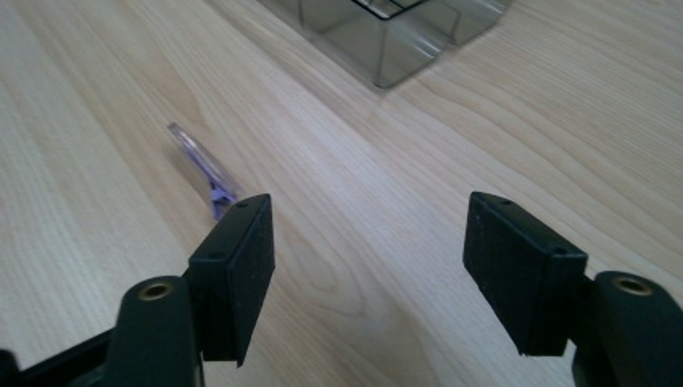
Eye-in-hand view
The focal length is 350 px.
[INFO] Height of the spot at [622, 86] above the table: 0 inches
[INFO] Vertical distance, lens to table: 5 inches
